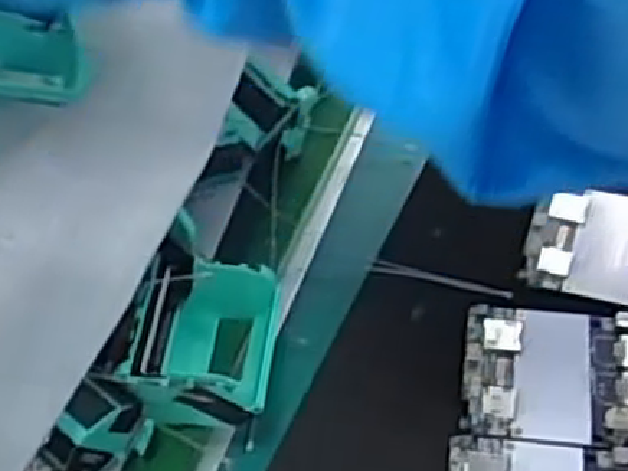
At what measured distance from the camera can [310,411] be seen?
47.8cm

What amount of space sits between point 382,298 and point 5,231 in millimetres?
178

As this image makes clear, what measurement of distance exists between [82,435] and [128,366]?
1.41 inches

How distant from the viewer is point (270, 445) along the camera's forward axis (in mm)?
467

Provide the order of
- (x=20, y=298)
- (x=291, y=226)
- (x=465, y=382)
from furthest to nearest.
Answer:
(x=291, y=226)
(x=465, y=382)
(x=20, y=298)

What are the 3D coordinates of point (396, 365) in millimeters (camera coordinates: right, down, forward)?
(38, 60, 489)

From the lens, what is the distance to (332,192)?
524mm

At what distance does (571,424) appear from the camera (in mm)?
451

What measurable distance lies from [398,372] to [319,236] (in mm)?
79

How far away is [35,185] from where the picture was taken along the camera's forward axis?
0.450 m

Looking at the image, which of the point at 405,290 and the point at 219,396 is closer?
the point at 219,396

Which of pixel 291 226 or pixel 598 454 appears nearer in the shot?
pixel 598 454

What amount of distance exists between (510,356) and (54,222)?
207mm

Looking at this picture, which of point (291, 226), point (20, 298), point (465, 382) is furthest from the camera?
point (291, 226)

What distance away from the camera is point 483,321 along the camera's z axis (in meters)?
0.488

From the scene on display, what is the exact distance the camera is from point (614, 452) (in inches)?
17.40

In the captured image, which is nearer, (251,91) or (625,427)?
(625,427)

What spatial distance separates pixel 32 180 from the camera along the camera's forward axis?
452mm

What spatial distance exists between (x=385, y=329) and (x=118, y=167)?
0.145 meters

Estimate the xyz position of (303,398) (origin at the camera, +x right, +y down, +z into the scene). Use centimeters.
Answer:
(-0.5, 7.4, 48.2)

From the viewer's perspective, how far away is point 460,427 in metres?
0.455

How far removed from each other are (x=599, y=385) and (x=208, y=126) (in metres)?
0.207

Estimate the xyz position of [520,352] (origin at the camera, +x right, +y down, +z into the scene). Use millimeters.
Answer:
(93, 52, 477)
